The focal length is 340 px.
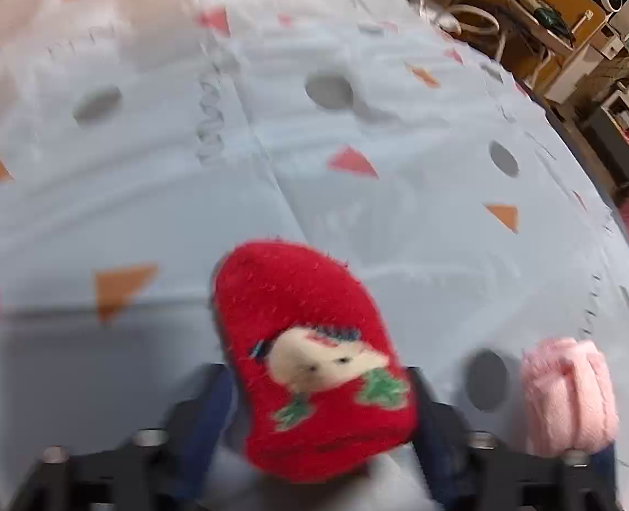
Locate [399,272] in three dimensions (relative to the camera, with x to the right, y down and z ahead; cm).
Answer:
(4.1, 0.8, 15.9)

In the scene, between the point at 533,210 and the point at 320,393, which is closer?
the point at 320,393

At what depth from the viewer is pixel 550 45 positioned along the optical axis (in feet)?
3.057

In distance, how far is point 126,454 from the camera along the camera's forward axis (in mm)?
61

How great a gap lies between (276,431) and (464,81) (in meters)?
0.310

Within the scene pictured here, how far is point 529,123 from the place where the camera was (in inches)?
10.76

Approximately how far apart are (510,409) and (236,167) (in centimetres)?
18.8

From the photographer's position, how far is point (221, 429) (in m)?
0.090

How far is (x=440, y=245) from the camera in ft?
0.568

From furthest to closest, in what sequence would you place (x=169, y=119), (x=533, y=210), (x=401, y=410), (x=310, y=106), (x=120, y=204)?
(x=533, y=210) > (x=310, y=106) > (x=169, y=119) > (x=120, y=204) > (x=401, y=410)

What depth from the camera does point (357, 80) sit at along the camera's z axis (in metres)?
0.205

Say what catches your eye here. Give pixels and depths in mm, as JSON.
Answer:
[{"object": "red sock", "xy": [312, 367], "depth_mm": 96}]

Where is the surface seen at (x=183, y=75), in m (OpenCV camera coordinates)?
(-0.076, -0.107, 0.169)

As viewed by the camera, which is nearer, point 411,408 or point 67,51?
point 411,408

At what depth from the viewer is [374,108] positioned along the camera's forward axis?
0.201 m

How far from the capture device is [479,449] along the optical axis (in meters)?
0.067

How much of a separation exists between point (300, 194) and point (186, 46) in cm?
12.5

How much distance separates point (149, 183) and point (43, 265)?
6.3 centimetres
